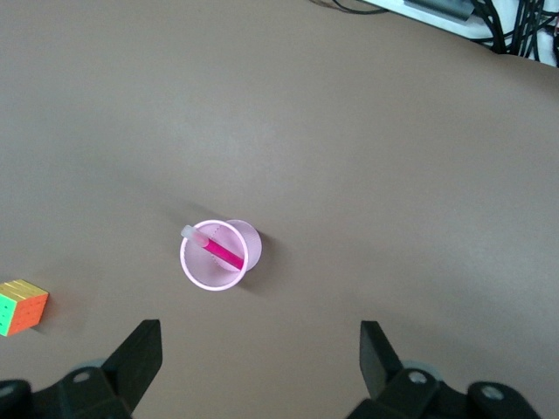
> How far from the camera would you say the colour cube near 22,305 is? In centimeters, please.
53
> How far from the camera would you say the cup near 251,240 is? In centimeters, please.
46
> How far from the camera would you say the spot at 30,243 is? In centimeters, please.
58
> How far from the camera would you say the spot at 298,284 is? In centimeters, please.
51
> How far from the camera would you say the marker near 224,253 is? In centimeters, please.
46
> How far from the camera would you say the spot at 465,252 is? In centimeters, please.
47
